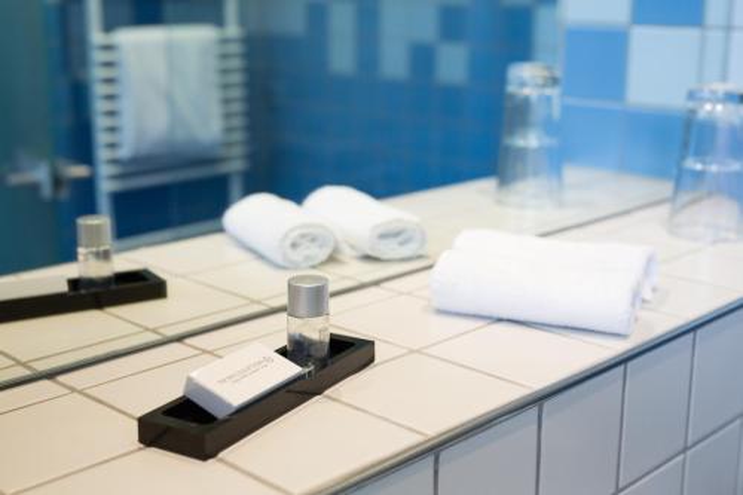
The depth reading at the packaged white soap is 3 ft.
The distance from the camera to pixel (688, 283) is 4 ft.
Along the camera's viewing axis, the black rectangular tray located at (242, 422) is 3 ft out.
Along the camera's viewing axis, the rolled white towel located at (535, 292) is 4 ft out.
